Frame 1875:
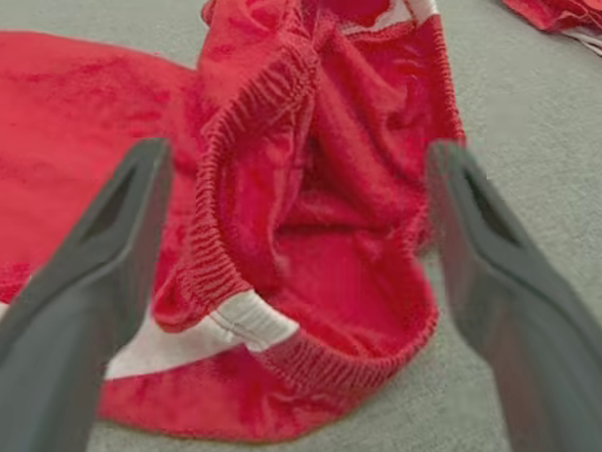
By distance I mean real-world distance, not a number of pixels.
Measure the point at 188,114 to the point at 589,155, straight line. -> 22.7 centimeters
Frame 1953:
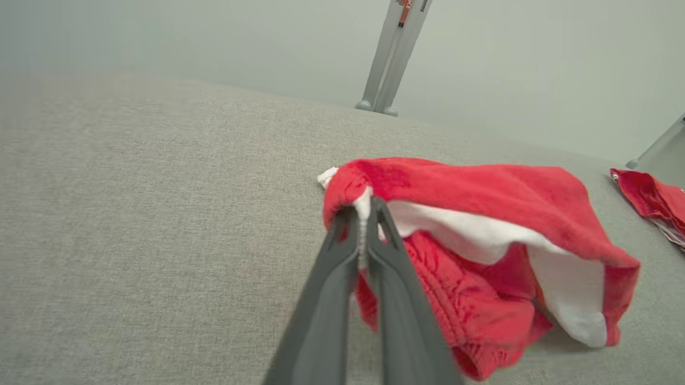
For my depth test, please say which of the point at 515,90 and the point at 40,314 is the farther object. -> the point at 515,90
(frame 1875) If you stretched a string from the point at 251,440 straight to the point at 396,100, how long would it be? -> 13.3 centimeters
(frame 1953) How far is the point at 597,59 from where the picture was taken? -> 69.4 centimeters
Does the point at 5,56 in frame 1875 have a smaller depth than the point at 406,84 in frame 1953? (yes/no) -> yes
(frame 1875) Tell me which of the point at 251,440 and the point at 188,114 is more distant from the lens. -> the point at 188,114
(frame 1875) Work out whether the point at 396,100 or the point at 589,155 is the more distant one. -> the point at 589,155
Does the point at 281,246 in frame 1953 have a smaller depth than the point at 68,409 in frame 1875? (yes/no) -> no
